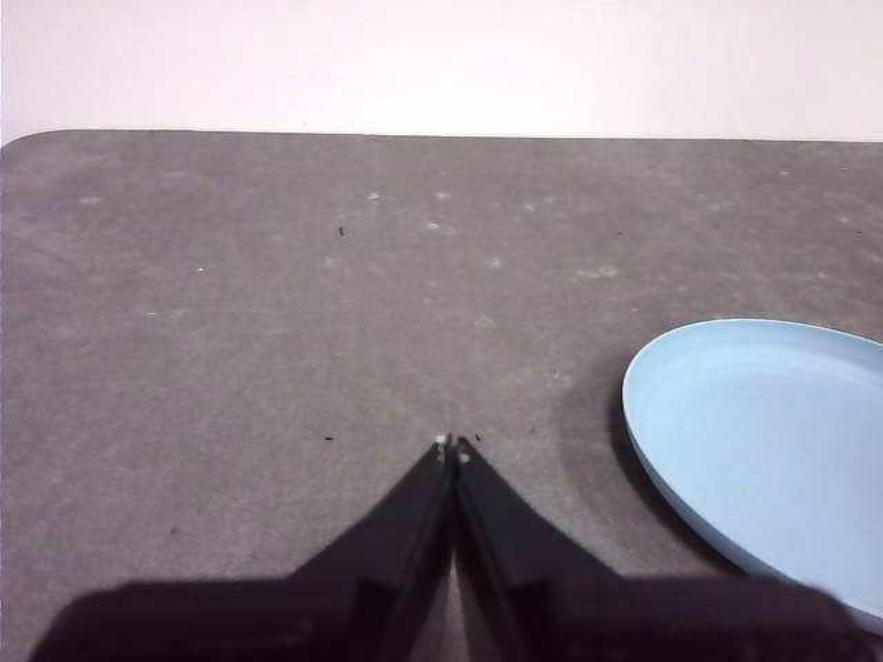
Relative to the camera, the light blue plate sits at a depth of 0.314 m.
